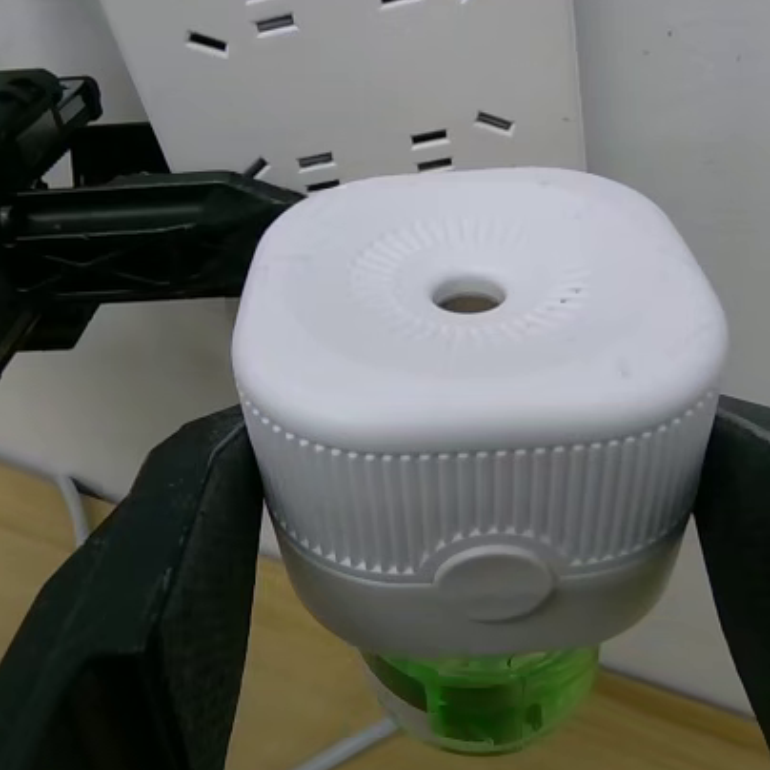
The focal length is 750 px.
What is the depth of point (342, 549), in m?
0.082
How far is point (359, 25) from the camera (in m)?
0.138
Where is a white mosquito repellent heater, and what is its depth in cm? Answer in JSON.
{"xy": [473, 361], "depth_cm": 7.8}
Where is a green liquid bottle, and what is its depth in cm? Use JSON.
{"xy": [485, 715], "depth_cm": 10.9}
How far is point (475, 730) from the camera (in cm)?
11.2
